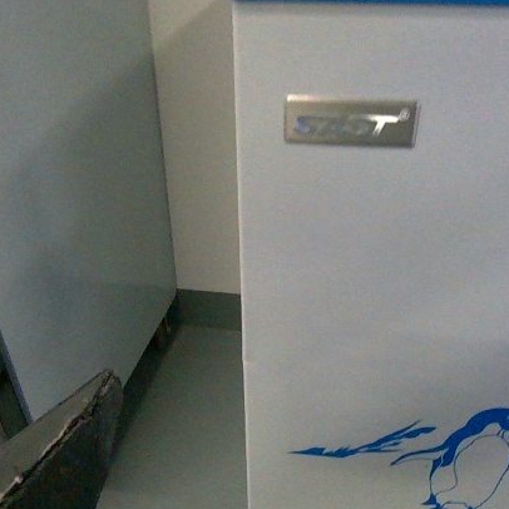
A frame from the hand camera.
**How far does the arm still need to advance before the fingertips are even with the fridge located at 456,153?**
19.6 centimetres in the pointing direction.

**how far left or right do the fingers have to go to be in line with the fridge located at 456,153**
Looks like 9.2 centimetres to the right.

